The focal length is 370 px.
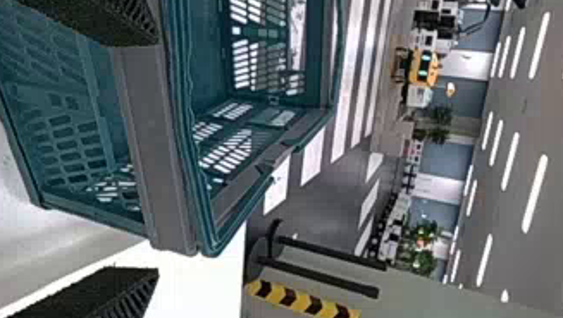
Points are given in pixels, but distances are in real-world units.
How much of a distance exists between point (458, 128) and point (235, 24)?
44.735 feet

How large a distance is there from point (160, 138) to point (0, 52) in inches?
5.21

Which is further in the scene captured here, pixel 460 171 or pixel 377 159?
pixel 460 171

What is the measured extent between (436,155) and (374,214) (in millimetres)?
5671

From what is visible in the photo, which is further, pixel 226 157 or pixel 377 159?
pixel 377 159

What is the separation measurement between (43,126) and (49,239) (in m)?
0.117

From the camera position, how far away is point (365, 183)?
6.789 metres

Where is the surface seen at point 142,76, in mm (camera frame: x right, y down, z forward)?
(-73, -44, 200)

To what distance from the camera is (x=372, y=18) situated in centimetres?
467.0

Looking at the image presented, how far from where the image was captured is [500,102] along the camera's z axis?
32.685 ft

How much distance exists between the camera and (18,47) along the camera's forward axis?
241 millimetres

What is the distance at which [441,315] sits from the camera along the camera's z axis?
250.3 cm

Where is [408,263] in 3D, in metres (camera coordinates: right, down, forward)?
(3.366, 2.777, 9.695)

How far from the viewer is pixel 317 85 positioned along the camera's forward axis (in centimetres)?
47.1

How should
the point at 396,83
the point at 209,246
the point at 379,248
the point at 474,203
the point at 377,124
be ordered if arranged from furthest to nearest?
the point at 474,203 > the point at 379,248 > the point at 396,83 > the point at 377,124 > the point at 209,246

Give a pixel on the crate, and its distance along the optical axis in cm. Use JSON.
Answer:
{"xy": [136, 124], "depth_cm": 21.6}

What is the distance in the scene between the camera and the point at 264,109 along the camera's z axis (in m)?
0.494

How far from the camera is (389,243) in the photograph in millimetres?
9404
